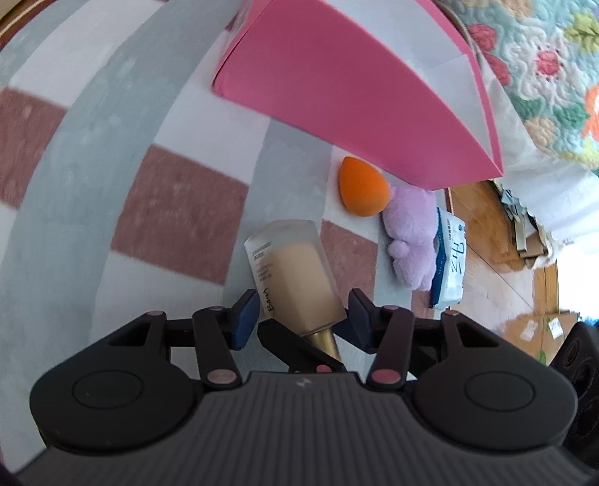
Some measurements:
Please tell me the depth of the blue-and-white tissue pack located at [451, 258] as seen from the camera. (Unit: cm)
Approximately 30.7 cm
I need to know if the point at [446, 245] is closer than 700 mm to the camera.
Yes
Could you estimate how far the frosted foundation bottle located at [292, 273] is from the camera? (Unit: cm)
Approximately 14.6 cm
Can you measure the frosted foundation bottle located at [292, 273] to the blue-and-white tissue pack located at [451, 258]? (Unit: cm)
Approximately 24.9 cm
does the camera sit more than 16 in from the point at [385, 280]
No
